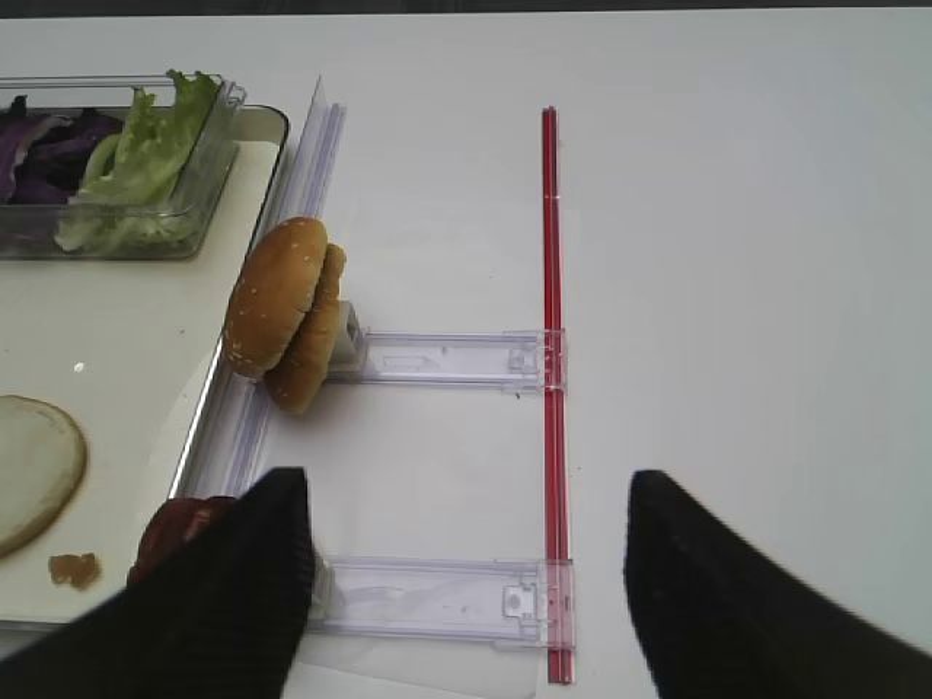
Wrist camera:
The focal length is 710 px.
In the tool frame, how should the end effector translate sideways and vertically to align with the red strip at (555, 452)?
The gripper should go 4.1 centimeters to the right and 10.2 centimeters down.
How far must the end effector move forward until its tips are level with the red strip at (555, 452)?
Close to 18.9 centimeters.
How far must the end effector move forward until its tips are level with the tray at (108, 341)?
Close to 25.7 centimeters.
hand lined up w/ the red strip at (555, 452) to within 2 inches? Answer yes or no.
no
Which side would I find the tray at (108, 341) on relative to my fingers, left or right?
The answer is left.
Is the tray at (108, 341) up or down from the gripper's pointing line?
In the end effector's frame, pointing straight at the tray at (108, 341) requires the gripper to move down.
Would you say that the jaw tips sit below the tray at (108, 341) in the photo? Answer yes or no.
Yes.
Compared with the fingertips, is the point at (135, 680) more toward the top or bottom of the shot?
The point at (135, 680) is closer to the bottom edge than the fingertips.
